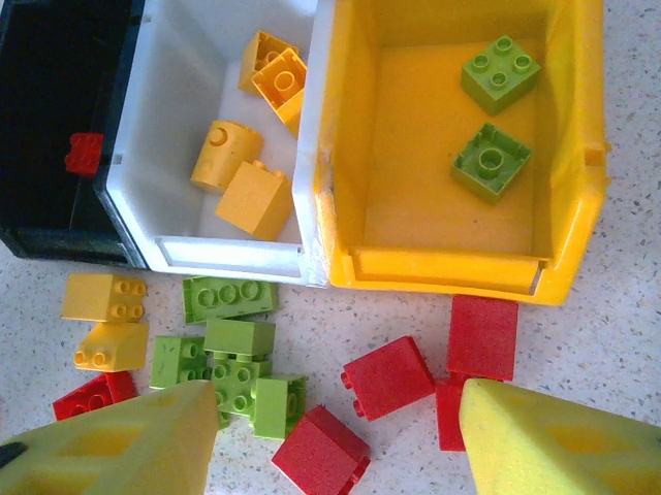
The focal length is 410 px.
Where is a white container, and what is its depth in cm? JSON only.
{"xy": [191, 40], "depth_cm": 26.8}
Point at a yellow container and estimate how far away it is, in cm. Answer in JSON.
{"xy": [403, 229], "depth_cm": 25.0}
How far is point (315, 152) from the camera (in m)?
0.19
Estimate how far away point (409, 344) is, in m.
0.21
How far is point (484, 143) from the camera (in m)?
0.23
